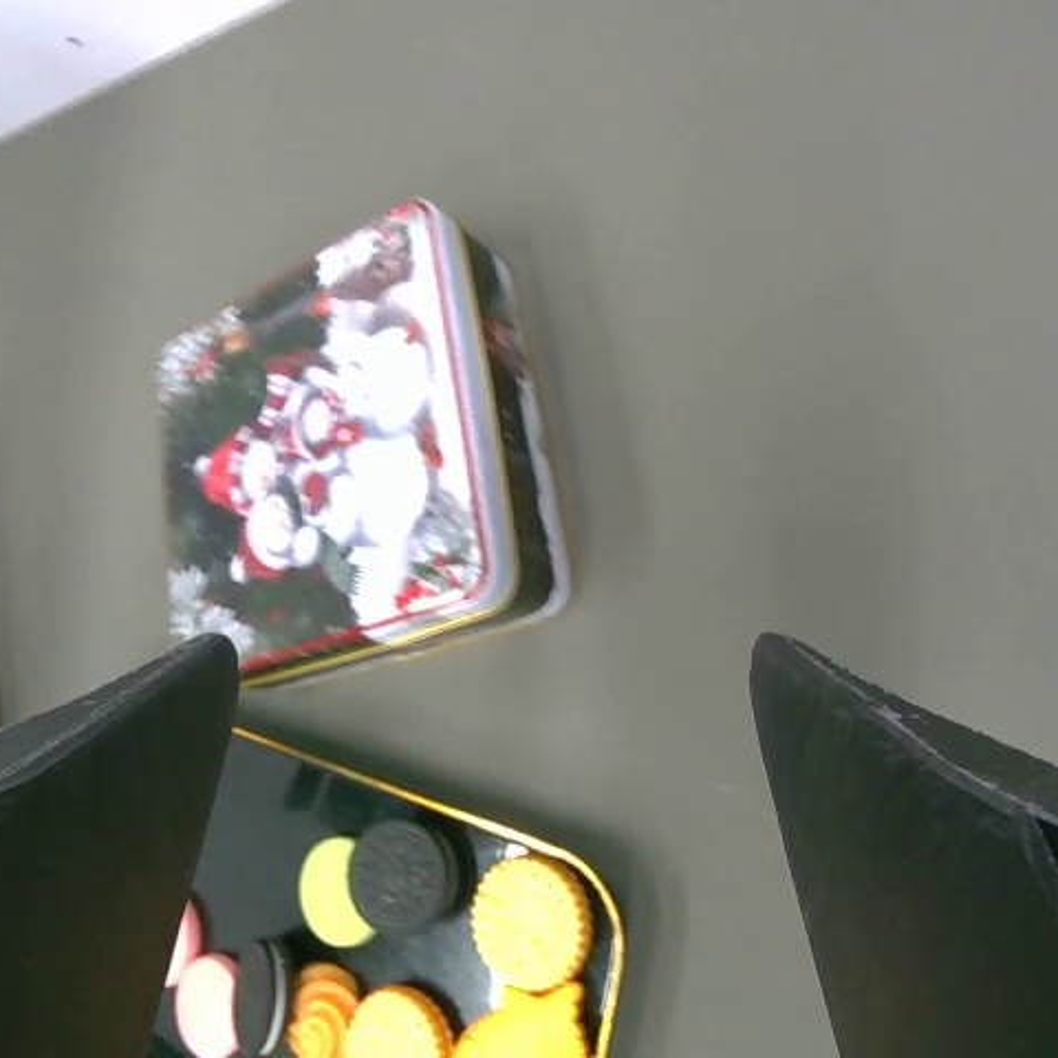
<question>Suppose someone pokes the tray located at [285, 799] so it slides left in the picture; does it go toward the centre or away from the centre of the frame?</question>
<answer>away from the centre</answer>
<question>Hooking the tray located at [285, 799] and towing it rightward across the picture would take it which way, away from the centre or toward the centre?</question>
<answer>toward the centre</answer>
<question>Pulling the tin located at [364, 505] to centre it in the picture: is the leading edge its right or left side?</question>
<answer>right</answer>
